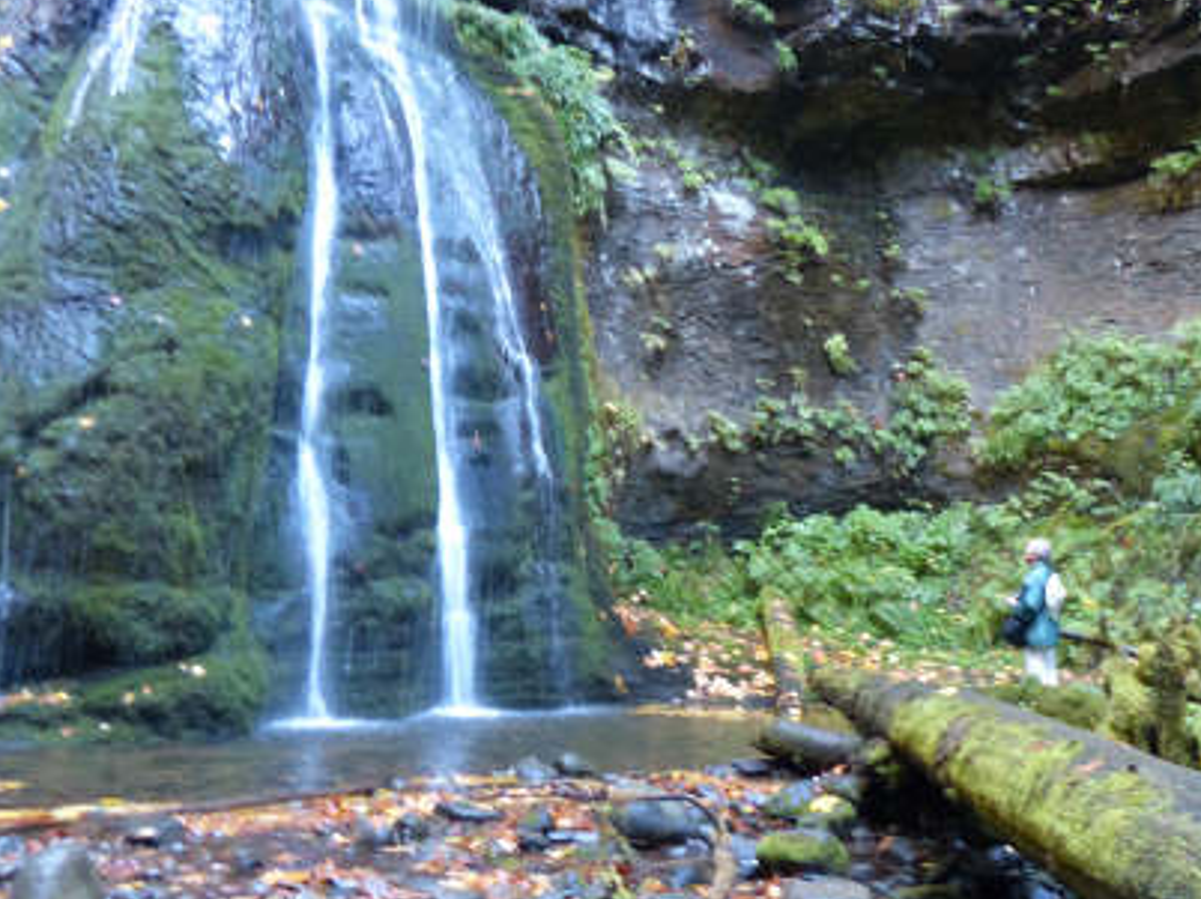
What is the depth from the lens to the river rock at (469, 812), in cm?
476.2
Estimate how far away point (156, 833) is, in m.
4.13
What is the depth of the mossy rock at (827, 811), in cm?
493.0
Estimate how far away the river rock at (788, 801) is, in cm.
510.9
